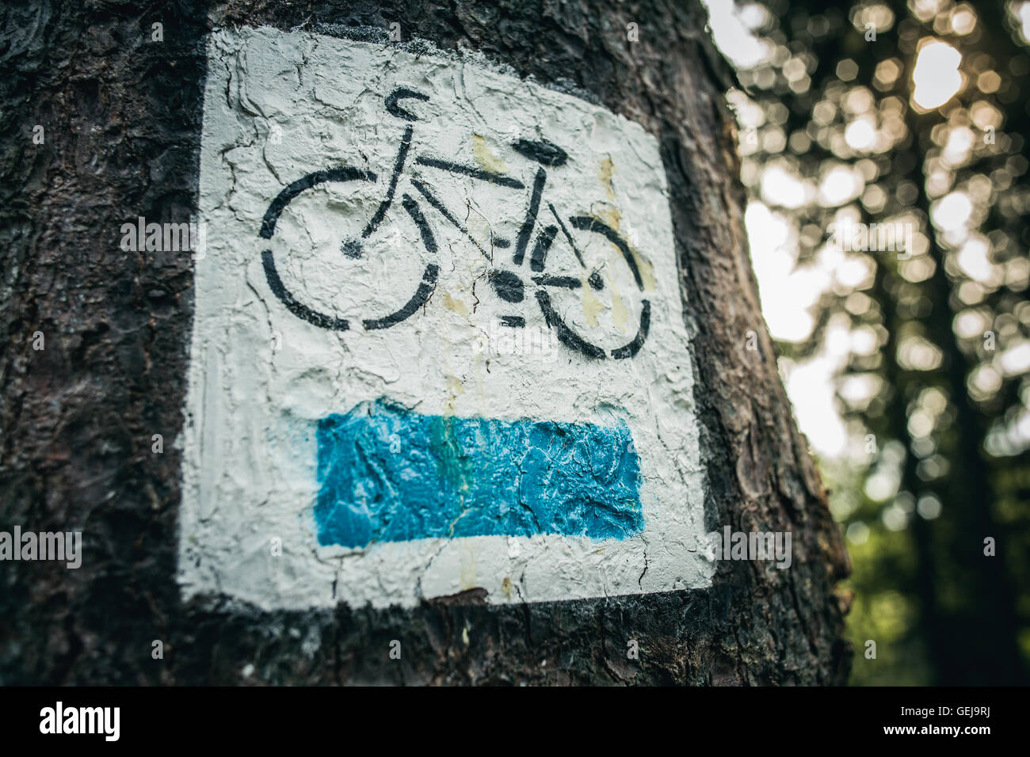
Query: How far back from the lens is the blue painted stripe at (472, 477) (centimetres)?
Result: 25.1 centimetres
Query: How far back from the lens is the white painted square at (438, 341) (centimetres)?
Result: 25.9 centimetres
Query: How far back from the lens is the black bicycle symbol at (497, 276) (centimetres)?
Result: 27.5 centimetres
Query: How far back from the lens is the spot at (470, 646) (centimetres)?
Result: 24.1 centimetres
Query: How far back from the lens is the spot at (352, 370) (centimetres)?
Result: 24.6 centimetres
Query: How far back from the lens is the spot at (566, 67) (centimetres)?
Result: 31.0 centimetres
